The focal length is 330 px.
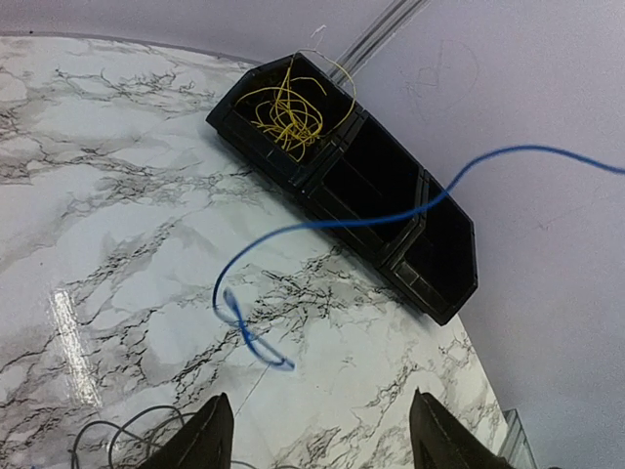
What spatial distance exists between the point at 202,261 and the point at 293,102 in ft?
0.859

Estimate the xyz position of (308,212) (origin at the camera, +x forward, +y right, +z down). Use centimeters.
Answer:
(37.0, -1.2, -3.2)

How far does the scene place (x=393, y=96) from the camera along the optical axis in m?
0.559

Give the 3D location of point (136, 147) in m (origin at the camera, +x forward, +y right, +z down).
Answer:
(0.266, -0.169, -0.087)

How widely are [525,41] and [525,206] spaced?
264 mm

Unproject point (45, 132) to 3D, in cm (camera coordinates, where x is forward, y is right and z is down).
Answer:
(20.8, -23.8, -9.5)

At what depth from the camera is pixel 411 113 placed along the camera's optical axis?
54.0 centimetres

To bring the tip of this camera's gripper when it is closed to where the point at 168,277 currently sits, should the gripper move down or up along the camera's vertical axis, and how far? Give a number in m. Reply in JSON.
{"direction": "up", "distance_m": 0.025}

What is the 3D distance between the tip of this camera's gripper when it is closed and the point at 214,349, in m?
0.159

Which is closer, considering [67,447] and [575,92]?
[67,447]

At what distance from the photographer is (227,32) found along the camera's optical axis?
42.0cm

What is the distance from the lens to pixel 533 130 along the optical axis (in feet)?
1.329

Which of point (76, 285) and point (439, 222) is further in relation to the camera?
point (439, 222)

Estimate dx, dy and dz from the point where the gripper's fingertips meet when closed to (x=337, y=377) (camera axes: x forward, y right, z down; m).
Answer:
(0.191, 0.016, 0.071)

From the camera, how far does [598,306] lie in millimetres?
364

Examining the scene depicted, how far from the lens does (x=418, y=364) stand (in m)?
0.359

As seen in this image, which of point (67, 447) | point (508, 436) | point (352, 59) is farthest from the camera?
point (352, 59)

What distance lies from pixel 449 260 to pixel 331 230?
0.629ft

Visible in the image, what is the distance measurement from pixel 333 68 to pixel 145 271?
1.802 ft

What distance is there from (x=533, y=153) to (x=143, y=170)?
0.506m

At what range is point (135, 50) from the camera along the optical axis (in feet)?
1.053

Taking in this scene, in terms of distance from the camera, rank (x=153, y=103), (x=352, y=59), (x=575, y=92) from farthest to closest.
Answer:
(x=352, y=59) → (x=575, y=92) → (x=153, y=103)

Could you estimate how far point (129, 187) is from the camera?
244 mm

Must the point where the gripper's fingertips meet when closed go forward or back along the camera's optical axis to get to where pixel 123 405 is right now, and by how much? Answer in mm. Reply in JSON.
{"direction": "forward", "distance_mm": 75}

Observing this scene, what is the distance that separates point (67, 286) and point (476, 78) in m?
0.586

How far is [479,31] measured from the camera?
42.6 cm

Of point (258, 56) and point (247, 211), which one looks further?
point (258, 56)
